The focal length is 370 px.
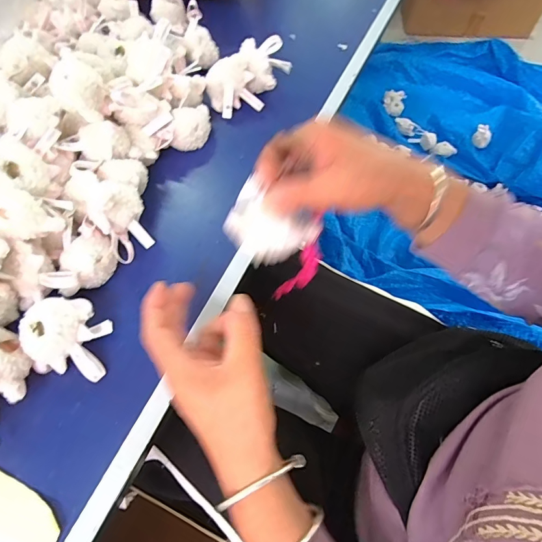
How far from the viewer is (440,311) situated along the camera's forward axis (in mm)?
759

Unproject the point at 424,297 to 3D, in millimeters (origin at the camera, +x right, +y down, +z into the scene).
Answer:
(329, 58, 793)

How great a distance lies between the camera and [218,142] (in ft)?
1.575

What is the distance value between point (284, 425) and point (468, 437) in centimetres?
22.5

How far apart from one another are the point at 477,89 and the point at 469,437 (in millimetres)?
1269

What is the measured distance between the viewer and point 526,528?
0.203 m

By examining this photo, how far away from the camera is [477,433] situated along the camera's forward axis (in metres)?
0.306

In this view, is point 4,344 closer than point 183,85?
Yes

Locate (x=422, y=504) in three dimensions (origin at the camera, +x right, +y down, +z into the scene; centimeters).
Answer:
(12.5, 19.3, 30.5)

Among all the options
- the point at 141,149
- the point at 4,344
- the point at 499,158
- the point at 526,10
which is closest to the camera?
the point at 4,344

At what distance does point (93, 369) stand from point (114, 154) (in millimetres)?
231

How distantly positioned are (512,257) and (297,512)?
279mm

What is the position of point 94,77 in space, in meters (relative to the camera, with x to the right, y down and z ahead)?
(-0.192, -0.210, 0.401)

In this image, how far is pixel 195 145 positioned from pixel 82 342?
0.268 meters

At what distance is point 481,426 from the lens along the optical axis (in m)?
0.306

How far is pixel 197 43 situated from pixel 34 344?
438 millimetres

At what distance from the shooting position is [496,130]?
3.601 feet

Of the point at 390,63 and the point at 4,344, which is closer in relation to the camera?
the point at 4,344

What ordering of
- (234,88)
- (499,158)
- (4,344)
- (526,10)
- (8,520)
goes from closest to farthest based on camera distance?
(8,520) < (4,344) < (234,88) < (499,158) < (526,10)

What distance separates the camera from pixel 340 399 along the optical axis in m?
0.526

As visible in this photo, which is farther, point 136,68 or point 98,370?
point 136,68

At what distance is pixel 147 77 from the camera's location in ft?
1.423

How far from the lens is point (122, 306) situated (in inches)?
14.46
